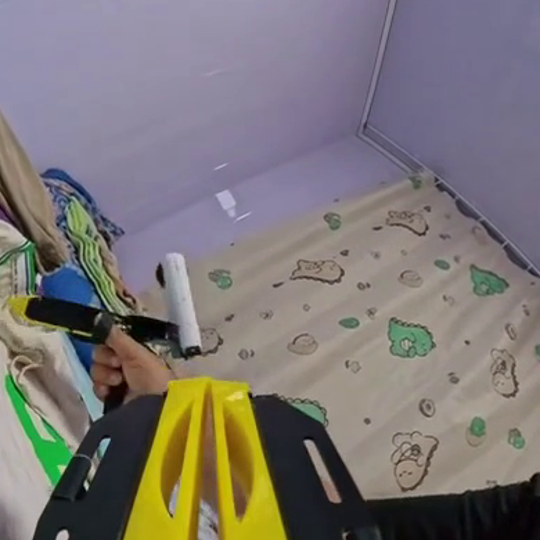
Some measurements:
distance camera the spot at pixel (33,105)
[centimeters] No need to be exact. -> About 152 centimeters.
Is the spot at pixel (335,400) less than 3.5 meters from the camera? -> Yes.
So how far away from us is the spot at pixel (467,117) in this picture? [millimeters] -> About 2416 millimeters.
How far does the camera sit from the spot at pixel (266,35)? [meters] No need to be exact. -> About 2.07 meters.
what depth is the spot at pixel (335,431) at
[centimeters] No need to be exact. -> About 162 centimeters.
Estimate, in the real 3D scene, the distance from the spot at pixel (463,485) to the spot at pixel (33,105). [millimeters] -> About 2629 millimeters.
